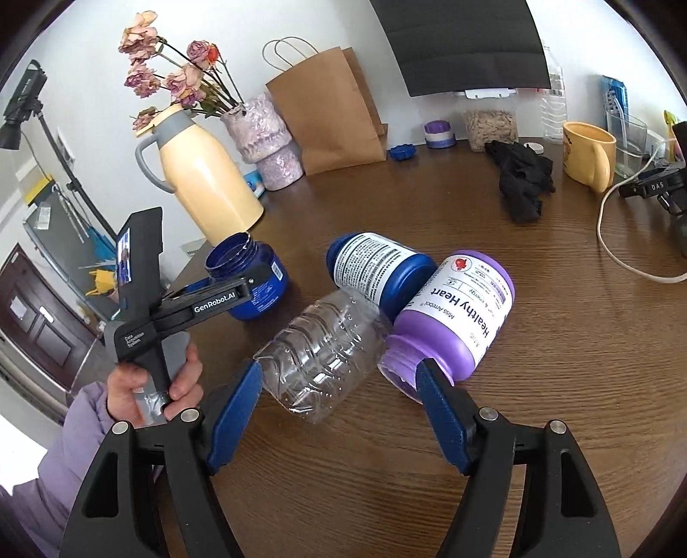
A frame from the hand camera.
<question>Point to a black cloth.</question>
<answer>519,176</answer>
<question>Straight-line distance, point 297,387 to point 548,358 in mm? Digits only.</question>
<answer>179</answer>
<question>Locate the cream thermos and estimate the distance from the camera (mm).</question>
<answer>206,189, 418 millimetres</answer>
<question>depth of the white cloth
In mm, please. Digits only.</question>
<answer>not found</answer>
